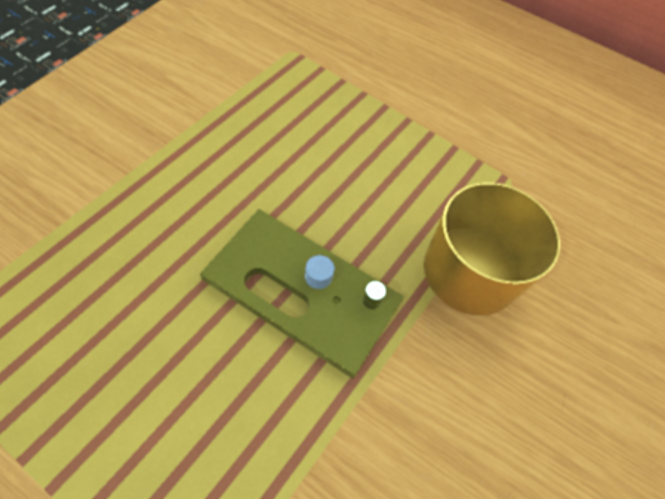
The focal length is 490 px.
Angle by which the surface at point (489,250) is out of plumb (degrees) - 90 degrees
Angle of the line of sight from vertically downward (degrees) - 30 degrees
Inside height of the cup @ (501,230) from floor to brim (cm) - 6 centimetres
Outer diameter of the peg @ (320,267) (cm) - 2 centimetres
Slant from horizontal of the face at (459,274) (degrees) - 88 degrees
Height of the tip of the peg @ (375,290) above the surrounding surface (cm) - 2 centimetres
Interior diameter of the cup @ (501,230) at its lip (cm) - 8 centimetres
